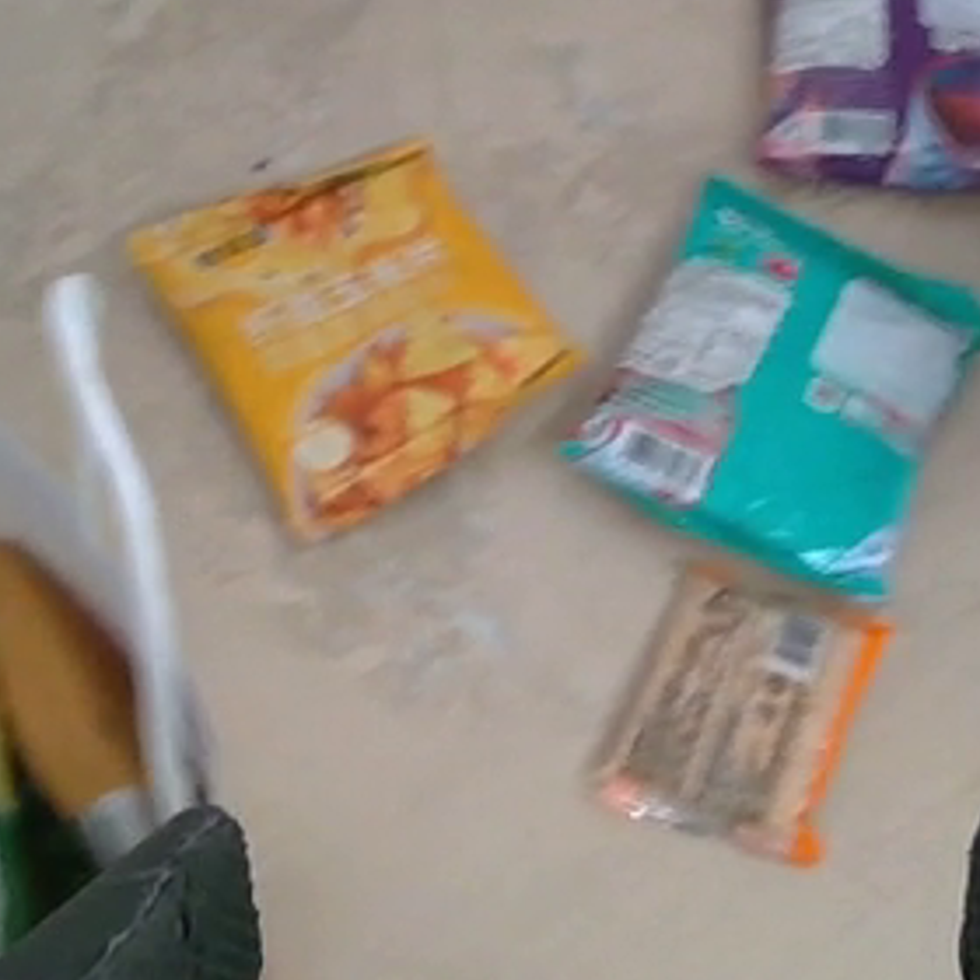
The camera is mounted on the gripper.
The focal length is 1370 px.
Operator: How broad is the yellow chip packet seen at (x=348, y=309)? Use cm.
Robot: 12.7 cm
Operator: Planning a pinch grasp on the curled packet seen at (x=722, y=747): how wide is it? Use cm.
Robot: 7.7 cm
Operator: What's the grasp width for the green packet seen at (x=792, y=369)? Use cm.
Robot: 11.9 cm
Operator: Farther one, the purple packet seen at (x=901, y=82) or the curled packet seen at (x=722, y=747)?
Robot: The purple packet
